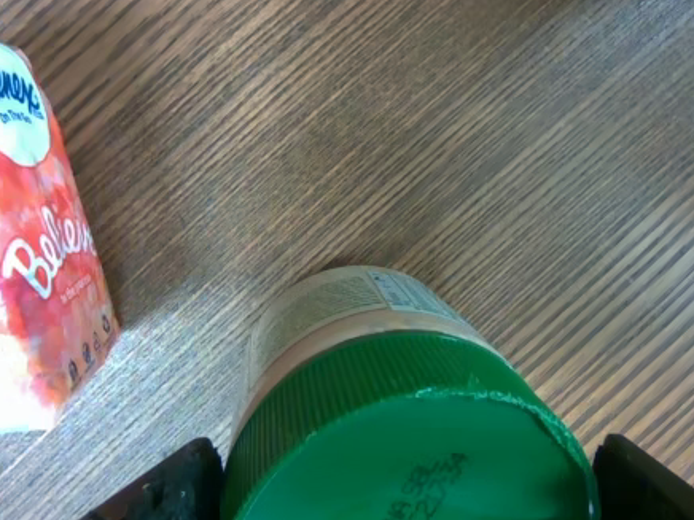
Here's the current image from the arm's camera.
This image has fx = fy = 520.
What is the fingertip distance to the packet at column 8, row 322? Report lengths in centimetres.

~7.5 cm

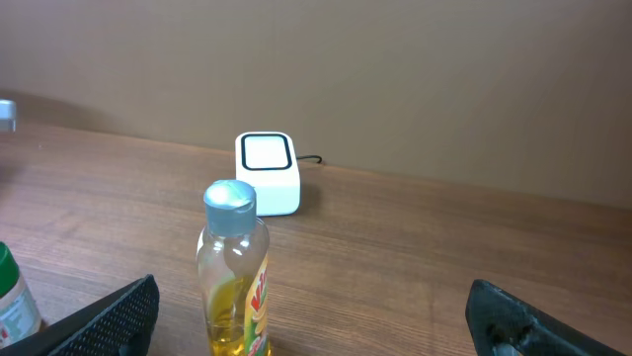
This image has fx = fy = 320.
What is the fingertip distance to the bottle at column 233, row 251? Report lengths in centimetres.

~11.1 cm

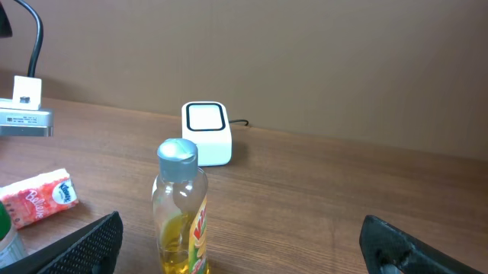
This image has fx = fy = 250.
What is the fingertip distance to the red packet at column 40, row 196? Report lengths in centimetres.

~33.3 cm

